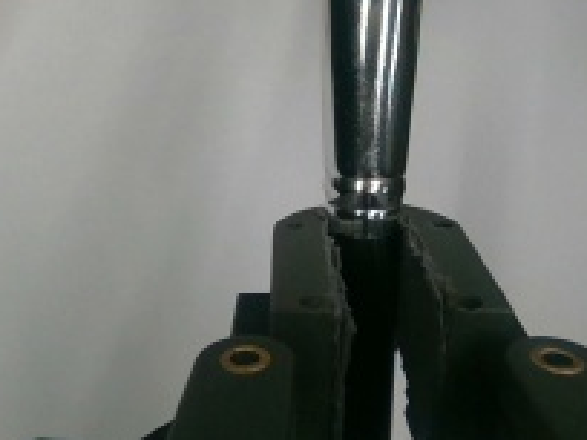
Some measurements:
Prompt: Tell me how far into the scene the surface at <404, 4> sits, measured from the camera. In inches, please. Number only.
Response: 3.3

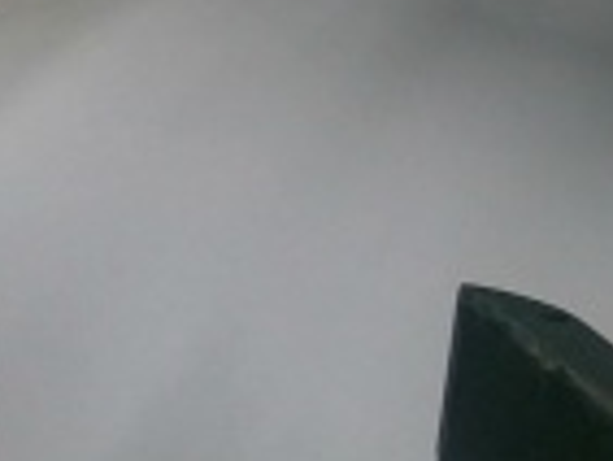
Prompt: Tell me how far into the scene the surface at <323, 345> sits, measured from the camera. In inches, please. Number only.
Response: 9.5

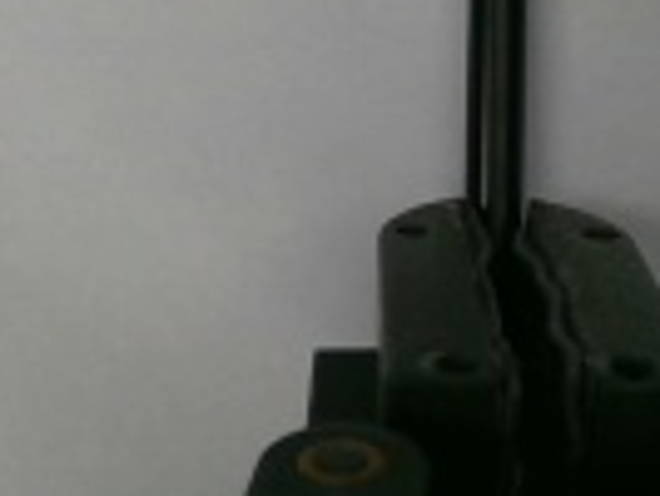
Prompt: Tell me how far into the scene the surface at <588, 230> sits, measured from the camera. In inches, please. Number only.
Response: 3.9

